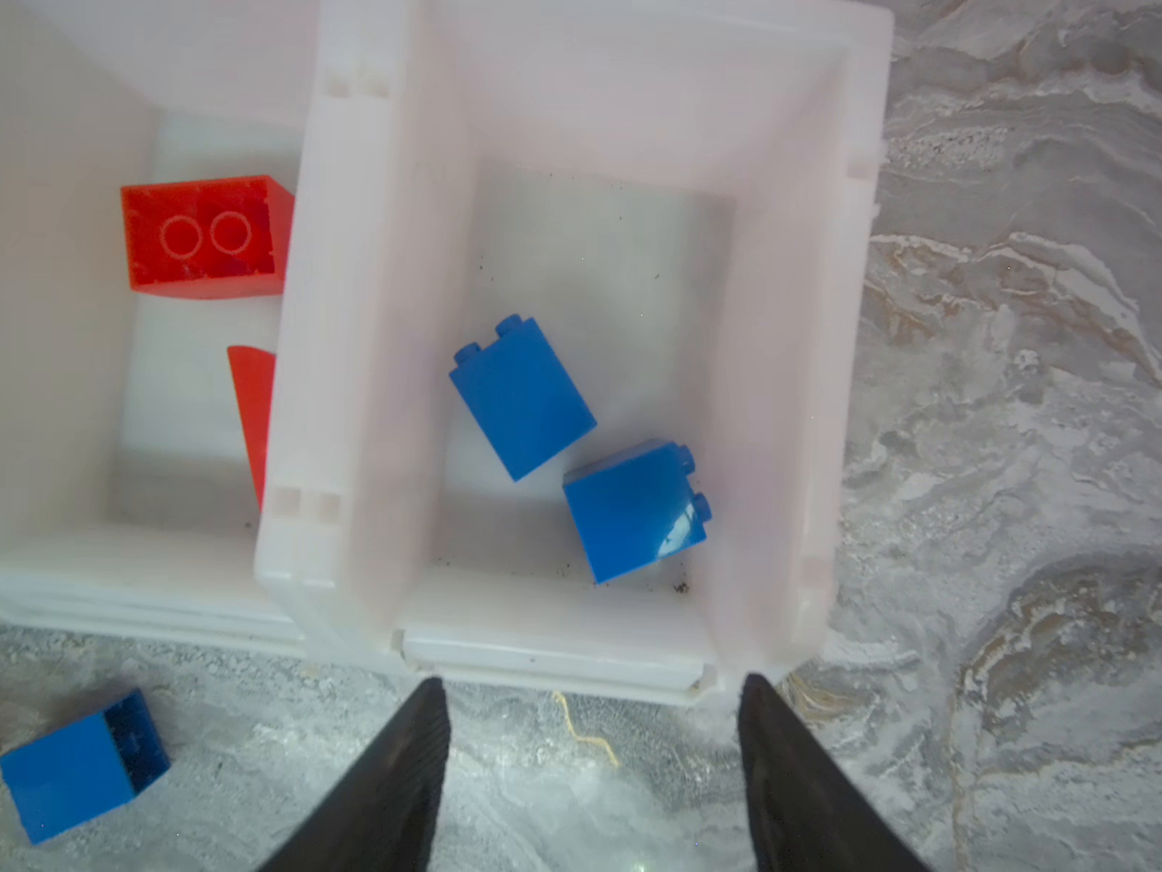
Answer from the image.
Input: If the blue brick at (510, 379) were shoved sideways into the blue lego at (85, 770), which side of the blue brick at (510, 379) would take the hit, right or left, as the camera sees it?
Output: left
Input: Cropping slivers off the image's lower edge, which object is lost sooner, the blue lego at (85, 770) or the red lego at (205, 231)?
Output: the blue lego
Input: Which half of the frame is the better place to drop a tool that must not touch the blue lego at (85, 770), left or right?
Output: right
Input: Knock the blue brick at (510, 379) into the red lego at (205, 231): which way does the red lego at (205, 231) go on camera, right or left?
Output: left
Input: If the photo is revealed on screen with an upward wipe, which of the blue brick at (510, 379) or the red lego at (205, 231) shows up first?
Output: the blue brick
